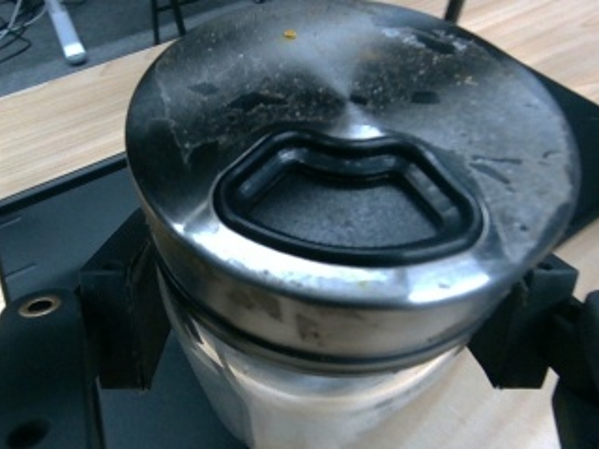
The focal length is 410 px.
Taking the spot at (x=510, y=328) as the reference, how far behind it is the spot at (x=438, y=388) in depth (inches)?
Approximately 4.3 inches
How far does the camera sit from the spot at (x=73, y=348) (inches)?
Approximately 2.3 inches
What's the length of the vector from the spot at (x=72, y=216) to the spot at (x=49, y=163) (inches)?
Approximately 2.5 inches
